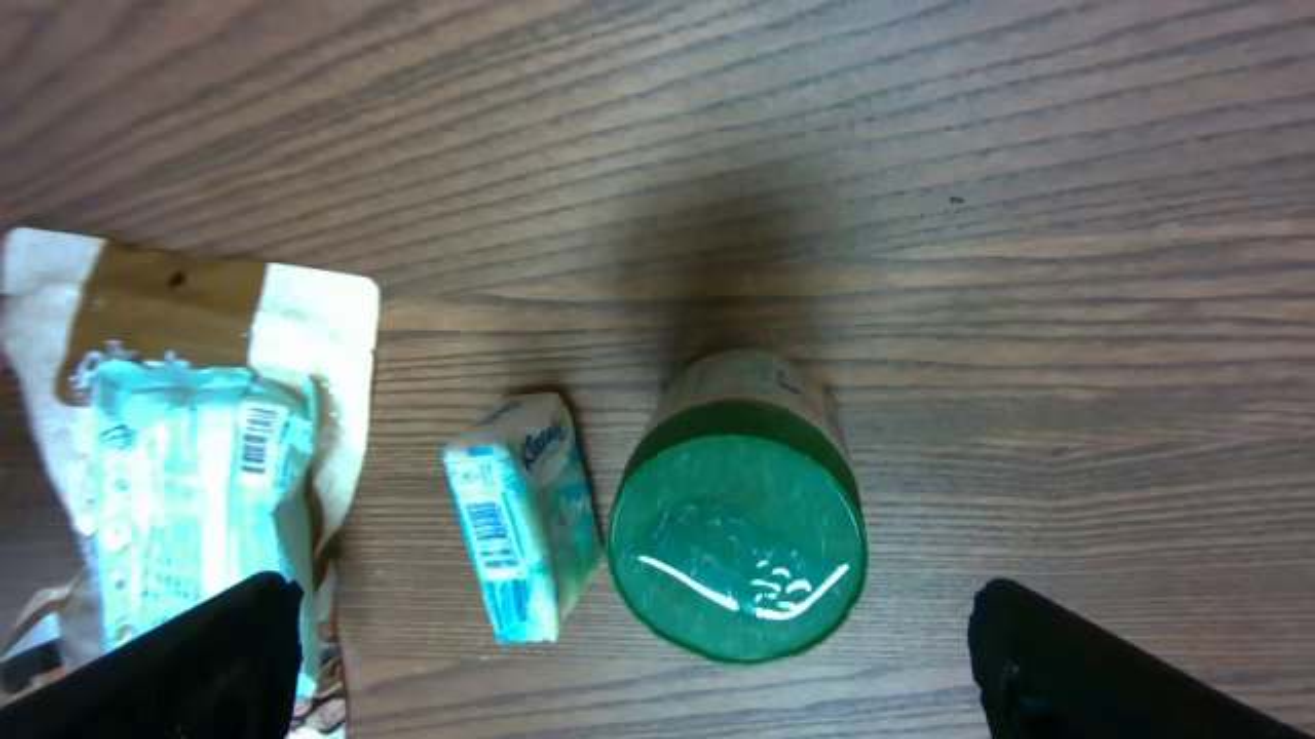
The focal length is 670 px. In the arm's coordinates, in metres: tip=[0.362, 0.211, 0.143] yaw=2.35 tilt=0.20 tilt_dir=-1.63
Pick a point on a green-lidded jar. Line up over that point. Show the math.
Green-lidded jar: at (736, 540)
Where the gripper would land: (692, 426)
Offset right in the image ≈ 0.012 m
Offset up in the image ≈ -0.028 m
Image right, in the arm's axes = (cos(yaw), sin(yaw)) = (cos(2.35), sin(2.35)) = (-0.703, 0.711)
Image up, in the arm's axes = (-sin(yaw), cos(yaw)) = (-0.711, -0.703)
Move = offset right × image right + offset up × image up = 0.012 × (-0.703, 0.711) + (-0.028) × (-0.711, -0.703) = (0.011, 0.028) m
New position = tip + move = (0.362, 0.211) + (0.011, 0.028) = (0.373, 0.239) m
Length of the move = √(0.011² + 0.028²) = 0.030 m
Lined up already (within 0.02 m)? 0.030 ≥ 0.02, so no
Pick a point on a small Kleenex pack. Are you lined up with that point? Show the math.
Small Kleenex pack: at (518, 481)
Where the gripper would land: (692, 426)
Offset right in the image ≈ -0.056 m
Offset up in the image ≈ -0.032 m
Image right, in the arm's axes = (cos(yaw), sin(yaw)) = (cos(2.35), sin(2.35)) = (-0.703, 0.711)
Image up, in the arm's axes = (-sin(yaw), cos(yaw)) = (-0.711, -0.703)
Move = offset right × image right + offset up × image up = -0.056 × (-0.703, 0.711) + (-0.032) × (-0.711, -0.703) = (0.062, -0.017) m
New position = tip + move = (0.362, 0.211) + (0.062, -0.017) = (0.424, 0.194) m
Length of the move = √(0.062² + (-0.017)²) = 0.064 m
Lined up (within 0.02 m)? 0.064 ≥ 0.02, so no
